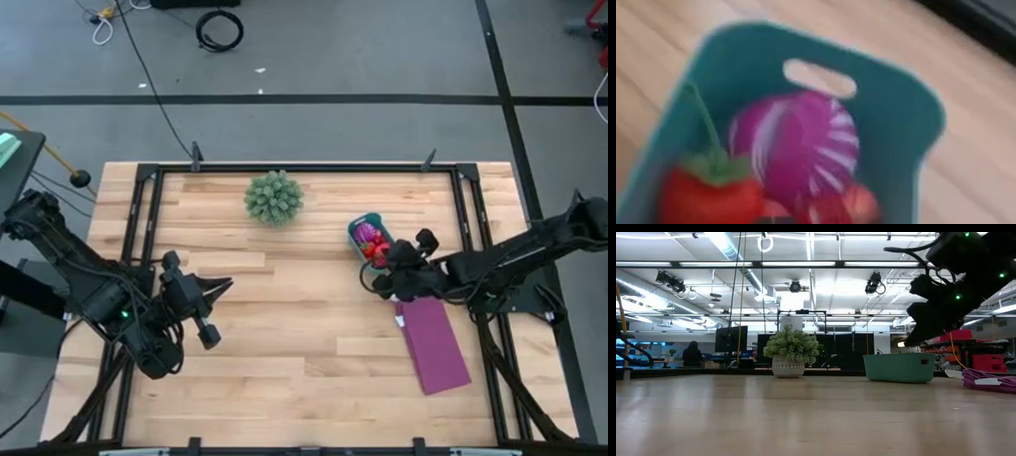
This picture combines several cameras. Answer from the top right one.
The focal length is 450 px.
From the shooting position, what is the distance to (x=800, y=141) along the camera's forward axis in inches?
7.14

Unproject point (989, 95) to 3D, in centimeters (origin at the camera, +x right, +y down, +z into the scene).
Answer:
(11.1, -0.9, 32.1)

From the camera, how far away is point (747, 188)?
154 millimetres

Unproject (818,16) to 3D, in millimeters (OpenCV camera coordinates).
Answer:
(0, -66, 321)

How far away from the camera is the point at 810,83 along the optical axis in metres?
0.28

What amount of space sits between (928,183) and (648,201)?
0.515 ft

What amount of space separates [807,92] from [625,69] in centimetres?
10.6

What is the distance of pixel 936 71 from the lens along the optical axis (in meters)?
0.32

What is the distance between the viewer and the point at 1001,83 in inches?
13.19

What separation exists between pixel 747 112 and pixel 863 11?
17.9 cm

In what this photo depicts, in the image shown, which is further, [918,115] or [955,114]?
[955,114]

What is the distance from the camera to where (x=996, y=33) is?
351mm

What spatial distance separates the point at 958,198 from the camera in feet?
0.83

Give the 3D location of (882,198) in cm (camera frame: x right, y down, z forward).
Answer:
(2.8, 3.8, 19.9)

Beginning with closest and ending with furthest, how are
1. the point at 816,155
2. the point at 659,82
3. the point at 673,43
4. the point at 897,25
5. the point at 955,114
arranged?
the point at 816,155 < the point at 659,82 < the point at 673,43 < the point at 955,114 < the point at 897,25

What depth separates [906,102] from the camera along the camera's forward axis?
19.5cm

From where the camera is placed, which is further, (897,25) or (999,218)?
(897,25)

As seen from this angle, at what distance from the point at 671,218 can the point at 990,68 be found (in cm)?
26.8

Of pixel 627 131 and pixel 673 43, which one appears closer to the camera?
pixel 627 131

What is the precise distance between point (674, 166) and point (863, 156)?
8.4cm

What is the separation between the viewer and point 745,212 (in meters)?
0.15

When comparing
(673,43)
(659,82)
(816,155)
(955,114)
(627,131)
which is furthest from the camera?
(955,114)

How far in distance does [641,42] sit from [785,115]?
11.8cm
